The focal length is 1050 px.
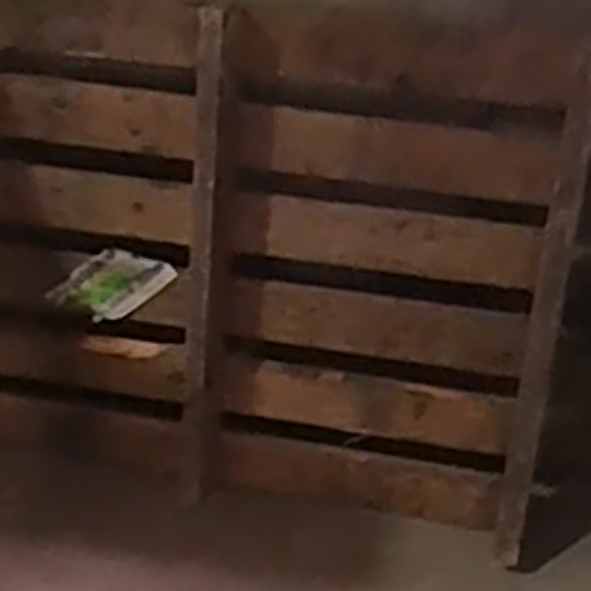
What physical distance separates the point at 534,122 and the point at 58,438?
0.84 metres

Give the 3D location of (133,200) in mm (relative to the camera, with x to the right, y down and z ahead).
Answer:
(-227, -133, 1475)

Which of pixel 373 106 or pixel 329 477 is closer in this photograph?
pixel 373 106

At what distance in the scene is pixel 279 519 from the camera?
5.045ft

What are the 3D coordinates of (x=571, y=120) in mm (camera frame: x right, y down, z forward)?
(345, -218, 1310)

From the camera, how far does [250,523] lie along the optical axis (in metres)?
1.53

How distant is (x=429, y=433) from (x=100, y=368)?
49.7cm

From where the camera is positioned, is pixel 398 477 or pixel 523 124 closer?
pixel 523 124

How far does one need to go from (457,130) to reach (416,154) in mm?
62

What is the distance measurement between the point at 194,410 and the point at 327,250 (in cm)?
34.1

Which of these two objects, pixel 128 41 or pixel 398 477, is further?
pixel 398 477

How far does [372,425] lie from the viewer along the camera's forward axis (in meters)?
1.51

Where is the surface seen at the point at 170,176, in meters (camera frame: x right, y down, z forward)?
(-0.172, -0.164, 1.455)

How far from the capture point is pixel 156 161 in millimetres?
1447

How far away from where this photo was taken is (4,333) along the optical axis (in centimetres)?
157.3

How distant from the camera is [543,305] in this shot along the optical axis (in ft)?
4.56

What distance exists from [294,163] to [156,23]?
10.08 inches

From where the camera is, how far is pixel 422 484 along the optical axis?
1543 mm

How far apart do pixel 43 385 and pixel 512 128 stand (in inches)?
30.82

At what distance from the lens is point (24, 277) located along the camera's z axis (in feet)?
5.01

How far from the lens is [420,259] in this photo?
1.42 m
